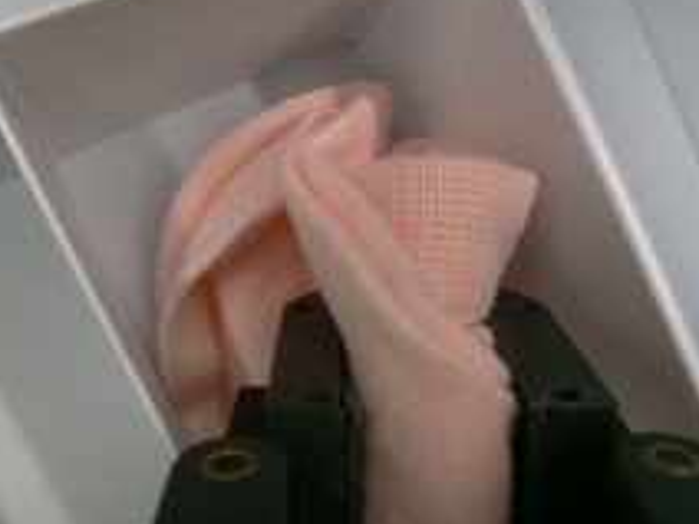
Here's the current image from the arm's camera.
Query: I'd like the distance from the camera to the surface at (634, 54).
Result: Looks like 14.8 cm.
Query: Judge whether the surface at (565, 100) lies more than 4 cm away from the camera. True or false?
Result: True.
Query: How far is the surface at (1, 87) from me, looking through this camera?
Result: 7.6 cm.
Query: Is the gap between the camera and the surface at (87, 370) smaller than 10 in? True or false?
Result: True.
